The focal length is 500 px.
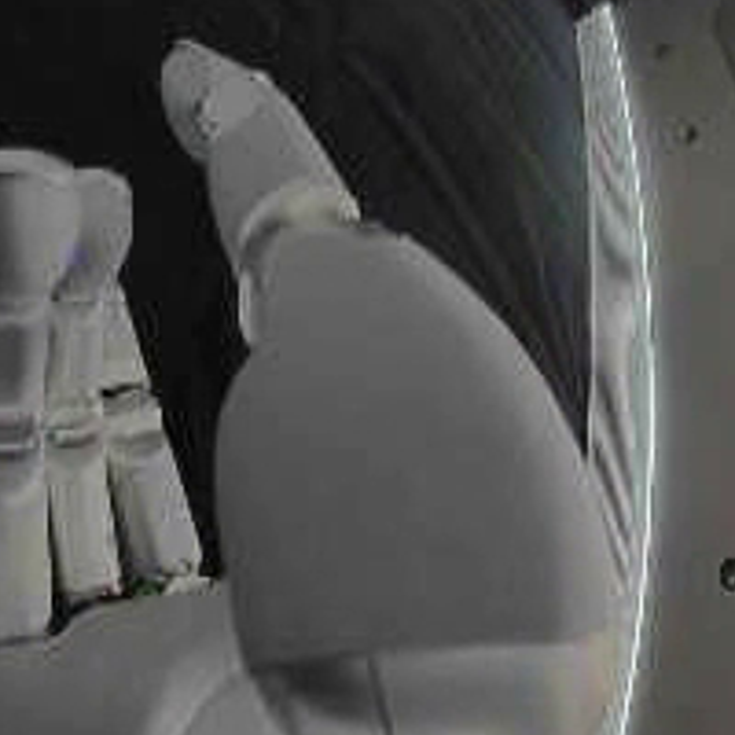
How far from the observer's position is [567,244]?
1853 millimetres

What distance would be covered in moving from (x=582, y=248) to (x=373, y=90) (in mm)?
1341

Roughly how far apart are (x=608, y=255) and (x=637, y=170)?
1.172 feet

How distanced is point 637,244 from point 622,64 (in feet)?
3.06

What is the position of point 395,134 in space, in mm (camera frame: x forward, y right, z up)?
(1050, 74, 404)

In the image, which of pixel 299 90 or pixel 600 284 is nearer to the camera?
pixel 299 90

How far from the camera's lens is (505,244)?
1.42 m

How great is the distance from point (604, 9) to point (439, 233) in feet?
7.57

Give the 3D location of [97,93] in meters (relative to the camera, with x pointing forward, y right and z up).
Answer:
(0.530, -0.339, 0.289)

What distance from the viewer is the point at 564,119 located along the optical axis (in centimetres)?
204.9

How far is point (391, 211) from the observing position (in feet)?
3.31

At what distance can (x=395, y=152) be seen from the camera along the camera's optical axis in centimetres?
104.5

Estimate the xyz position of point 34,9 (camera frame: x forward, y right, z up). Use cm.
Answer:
(45.7, -40.4, 37.2)

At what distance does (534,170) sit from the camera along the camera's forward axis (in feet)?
5.49

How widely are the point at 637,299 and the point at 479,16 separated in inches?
39.73

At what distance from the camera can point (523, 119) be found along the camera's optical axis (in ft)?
5.45

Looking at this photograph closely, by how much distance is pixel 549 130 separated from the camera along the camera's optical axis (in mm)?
1862

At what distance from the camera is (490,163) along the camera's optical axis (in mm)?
1403

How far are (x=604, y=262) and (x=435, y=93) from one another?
114.5 cm
